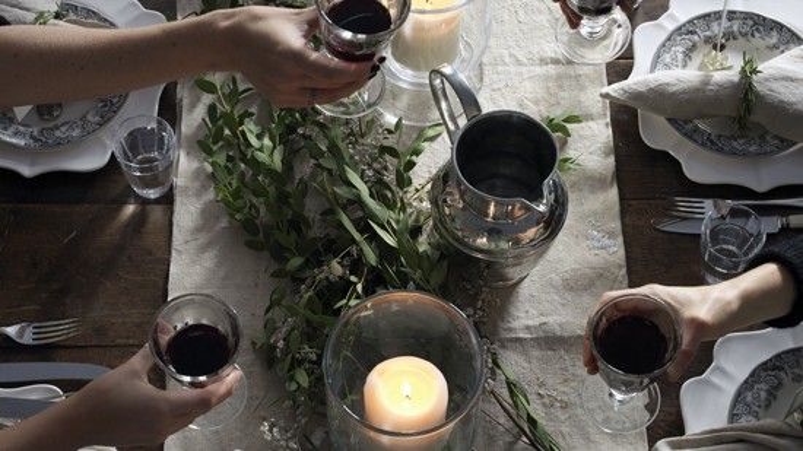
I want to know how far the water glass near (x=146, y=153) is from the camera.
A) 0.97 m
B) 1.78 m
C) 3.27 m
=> B
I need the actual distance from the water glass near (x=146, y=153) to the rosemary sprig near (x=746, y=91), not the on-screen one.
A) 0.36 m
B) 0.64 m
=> B
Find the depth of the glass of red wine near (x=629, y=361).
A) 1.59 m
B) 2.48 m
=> A
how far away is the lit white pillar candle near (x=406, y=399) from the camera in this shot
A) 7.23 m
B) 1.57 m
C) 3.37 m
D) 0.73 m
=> B
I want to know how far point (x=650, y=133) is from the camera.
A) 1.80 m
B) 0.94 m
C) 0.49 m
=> A
